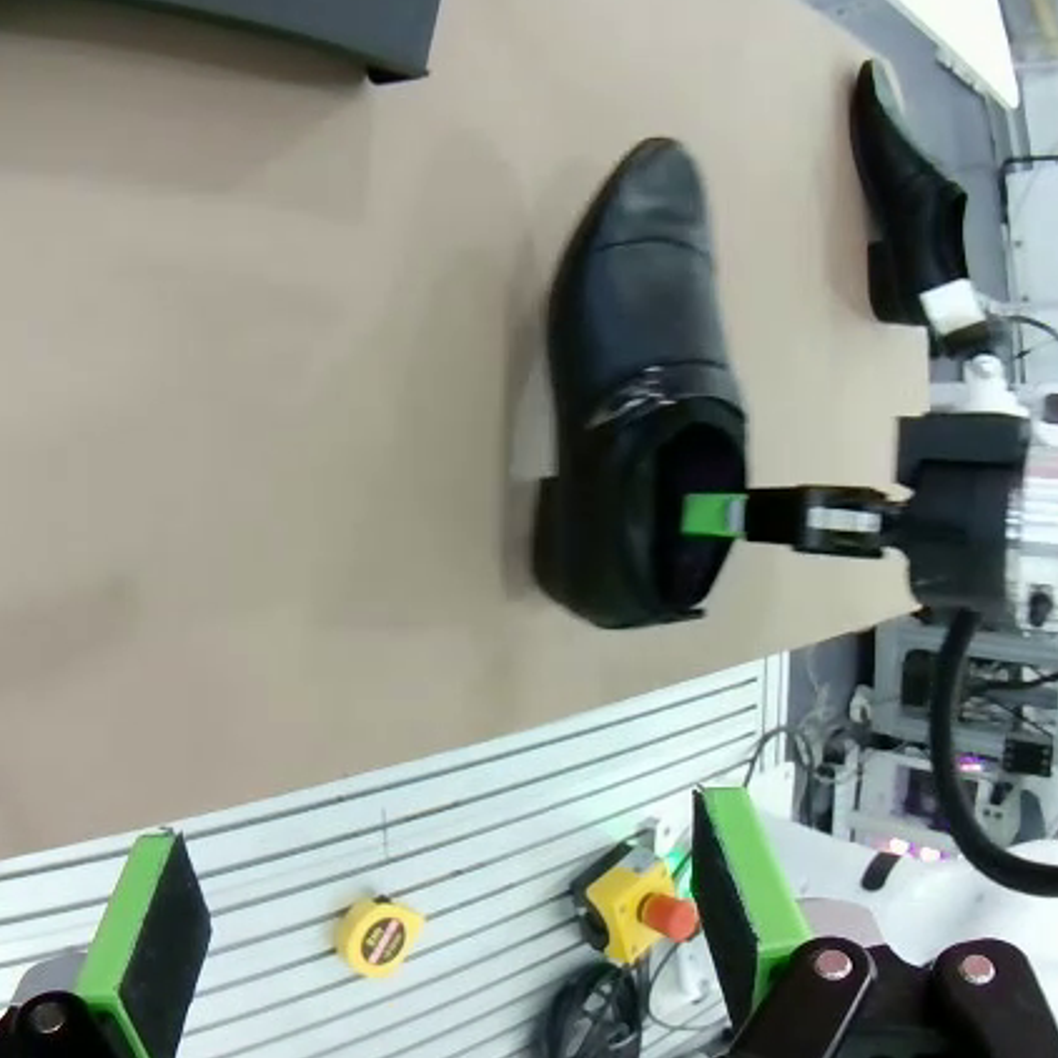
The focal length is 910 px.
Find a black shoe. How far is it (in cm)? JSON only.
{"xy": [643, 384], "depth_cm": 43.5}
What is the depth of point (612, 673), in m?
0.59
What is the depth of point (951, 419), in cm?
36.6
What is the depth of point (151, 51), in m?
0.37
